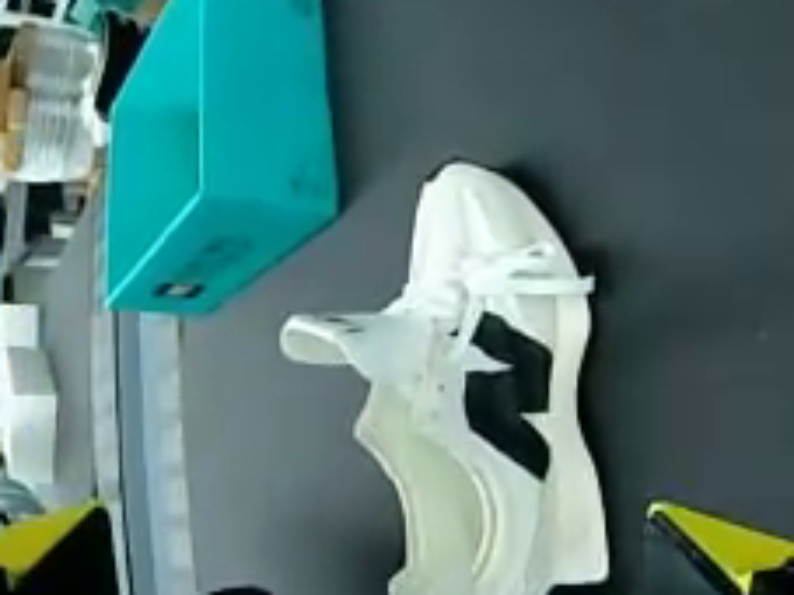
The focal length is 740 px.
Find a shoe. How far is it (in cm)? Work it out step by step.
Position in the image: (466, 365)
Endpoints: (362, 443), (587, 346)
Apparent size = √((587 - 362)² + (443 - 346)²) = 245 px
Actual size ≈ 14.5 cm
Distance = focal length · actual size / apparent size = 740 · 14.5 / 245 = 43.8 cm
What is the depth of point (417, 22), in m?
0.613
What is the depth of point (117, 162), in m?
0.968
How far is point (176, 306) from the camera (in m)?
0.908
